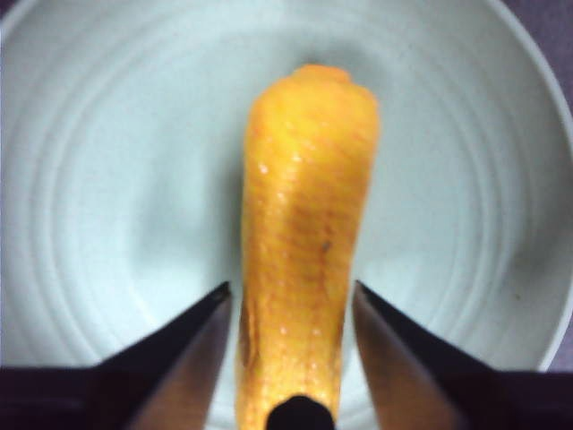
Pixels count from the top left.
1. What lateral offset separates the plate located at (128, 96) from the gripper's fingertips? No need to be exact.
2 in to the left
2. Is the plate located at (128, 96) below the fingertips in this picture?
no
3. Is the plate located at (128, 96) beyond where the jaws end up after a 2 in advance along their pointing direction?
no
